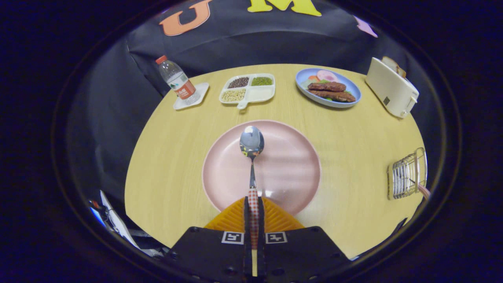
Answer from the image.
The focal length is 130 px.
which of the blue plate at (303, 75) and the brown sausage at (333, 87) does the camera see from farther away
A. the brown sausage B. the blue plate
B
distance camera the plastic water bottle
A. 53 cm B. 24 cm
B
